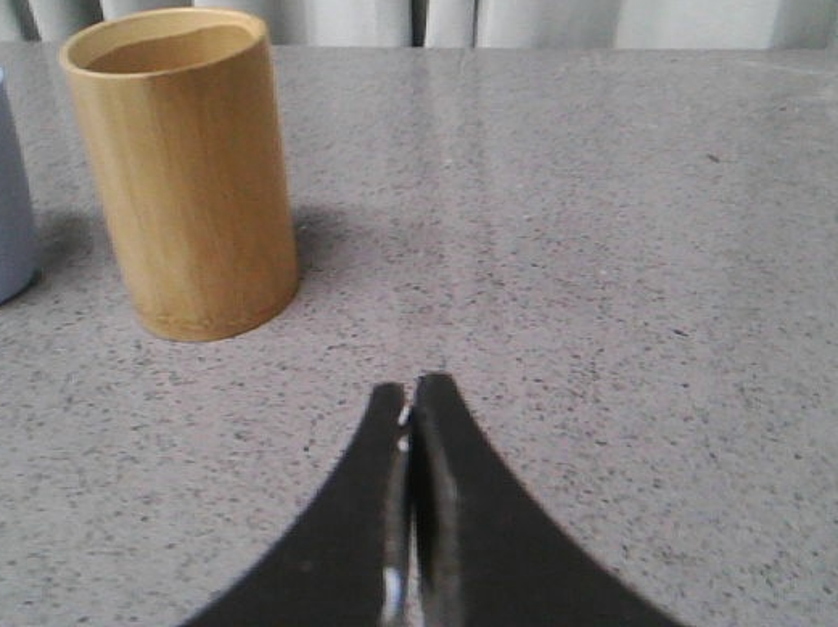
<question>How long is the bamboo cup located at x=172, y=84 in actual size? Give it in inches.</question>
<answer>5.8 inches.</answer>
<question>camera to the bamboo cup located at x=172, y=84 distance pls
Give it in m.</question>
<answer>0.291 meters.</answer>
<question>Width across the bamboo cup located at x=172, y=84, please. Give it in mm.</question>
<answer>75 millimeters.</answer>
